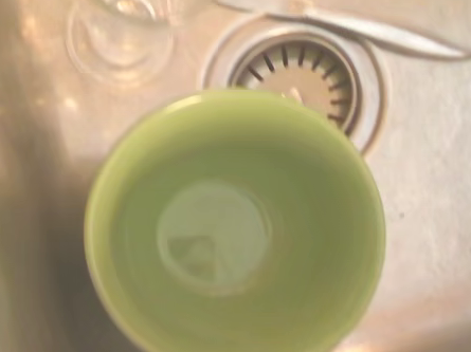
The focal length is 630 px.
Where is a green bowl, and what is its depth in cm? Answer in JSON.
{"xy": [236, 233], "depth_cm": 40.7}
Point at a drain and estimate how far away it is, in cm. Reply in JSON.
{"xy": [296, 74], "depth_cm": 41.7}
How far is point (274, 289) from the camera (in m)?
0.39
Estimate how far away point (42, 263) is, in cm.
35.6
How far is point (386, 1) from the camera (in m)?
0.41
